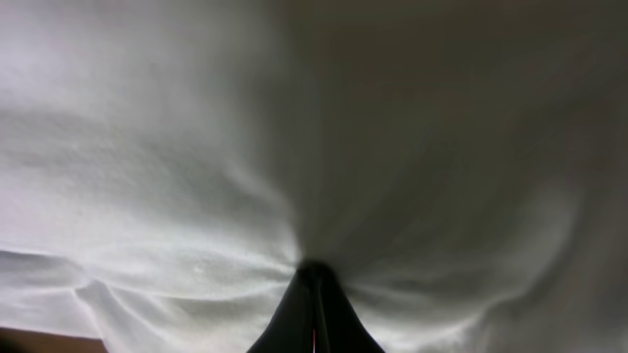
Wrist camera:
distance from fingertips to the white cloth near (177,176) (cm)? about 5.5 cm
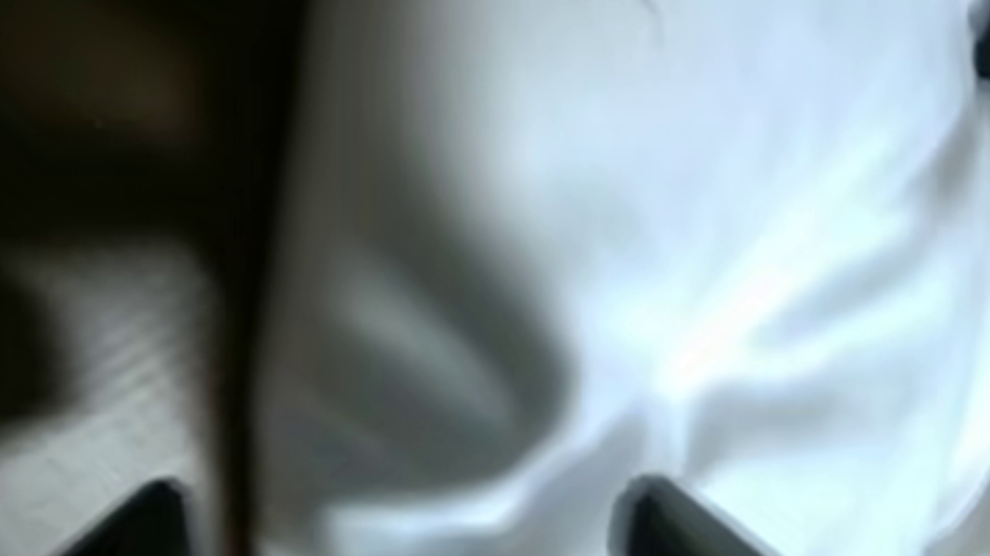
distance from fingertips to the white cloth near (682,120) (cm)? about 8.1 cm
